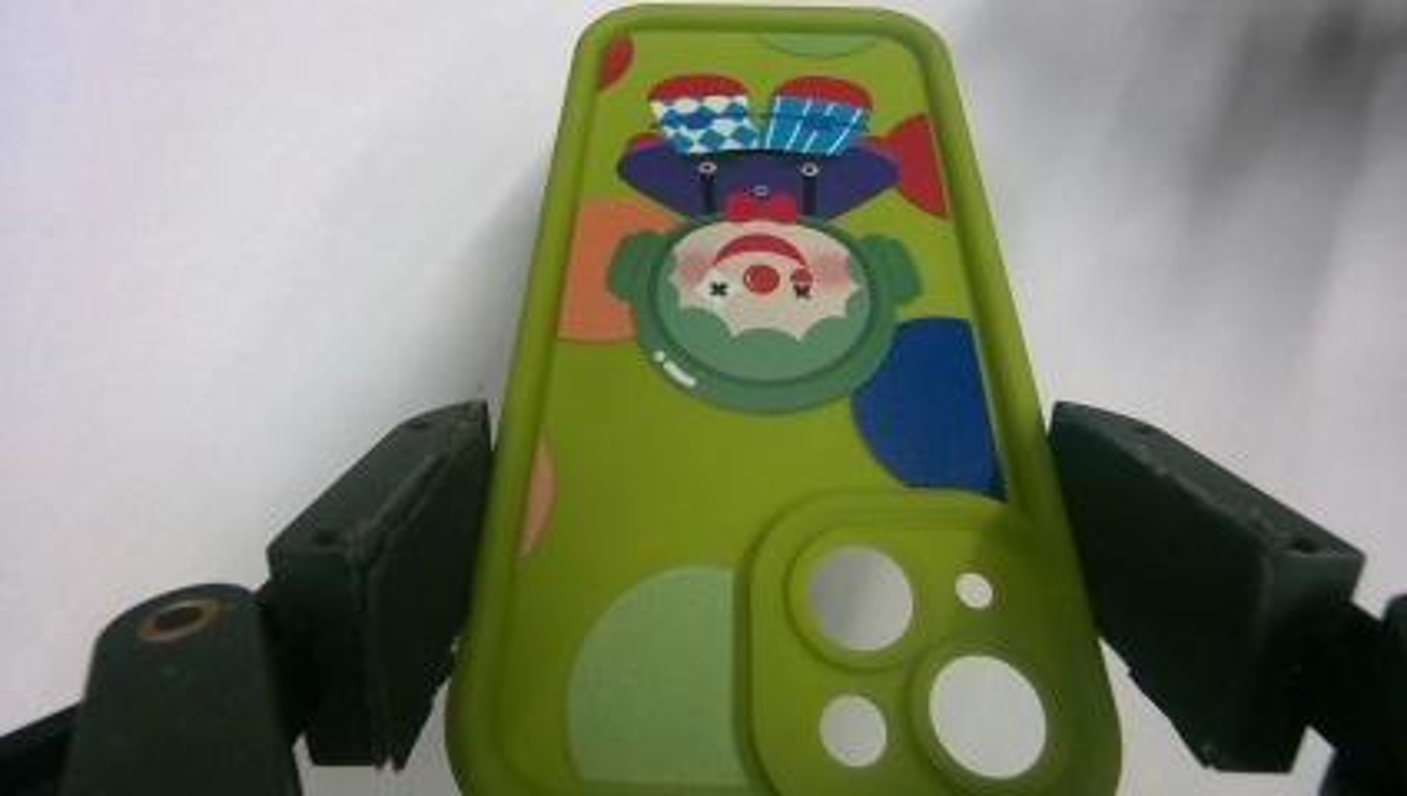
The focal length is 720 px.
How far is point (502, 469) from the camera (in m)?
0.086
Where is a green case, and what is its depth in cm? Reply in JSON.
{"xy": [778, 572], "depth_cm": 8.0}
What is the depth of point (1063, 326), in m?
0.184
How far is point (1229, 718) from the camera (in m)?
0.063
